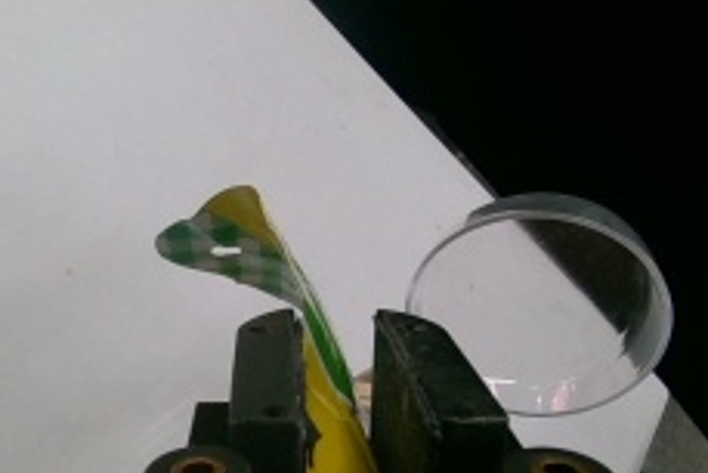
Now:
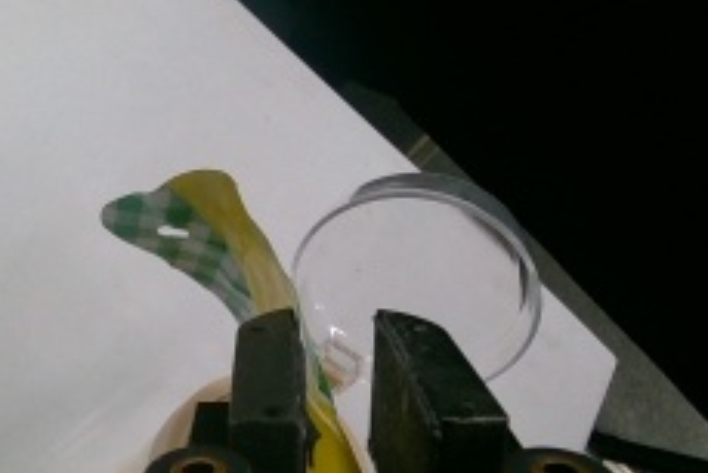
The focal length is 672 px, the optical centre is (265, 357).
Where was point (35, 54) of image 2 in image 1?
[123, 49]
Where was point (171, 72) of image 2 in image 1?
[251, 76]
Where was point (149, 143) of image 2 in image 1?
[229, 145]
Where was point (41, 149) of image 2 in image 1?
[127, 145]
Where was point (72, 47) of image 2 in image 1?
[158, 45]
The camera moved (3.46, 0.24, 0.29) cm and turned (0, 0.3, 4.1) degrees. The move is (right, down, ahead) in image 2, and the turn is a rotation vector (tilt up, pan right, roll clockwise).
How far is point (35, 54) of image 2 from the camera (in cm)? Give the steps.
Same point in image 1: (123, 49)
Lens distortion: small
Without the rotation = (123, 49) rotated by (0, -0.3, -4.1) degrees = (98, 60)
Shift in x = 98 - 35 = 63 px
Pixels from centre = 98 - 265 = -167 px
Depth = (focal length · move right - pixels from centre · move ahead) / shift = (672 · 3.46 - (-167) · 0.29) / 63 = (2325.12 - (-48.43)) / 63 = 2373.55 / 63 = 37.7 cm
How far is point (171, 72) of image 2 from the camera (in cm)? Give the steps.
Same point in image 1: (251, 76)
Lens distortion: small
Without the rotation = (251, 76) rotated by (0, -0.3, -4.1) degrees = (227, 78)
Shift in x = 227 - 171 = 56 px
Pixels from centre = 227 - 265 = -38 px
Depth = (focal length · move right - pixels from centre · move ahead) / shift = (672 · 3.46 - (-38) · 0.29) / 56 = (2325.12 - (-11.02)) / 56 = 2336.14 / 56 = 41.7 cm
